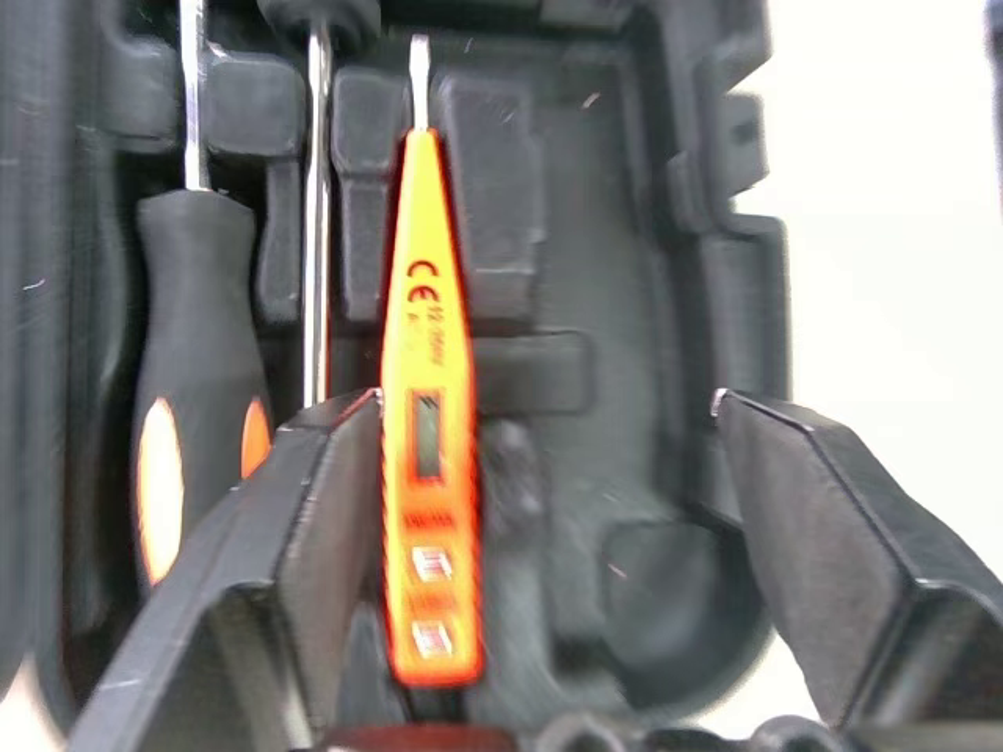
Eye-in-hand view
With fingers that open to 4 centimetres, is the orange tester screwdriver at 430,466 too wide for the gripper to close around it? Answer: no
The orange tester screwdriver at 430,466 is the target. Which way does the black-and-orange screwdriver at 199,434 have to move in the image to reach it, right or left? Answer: right
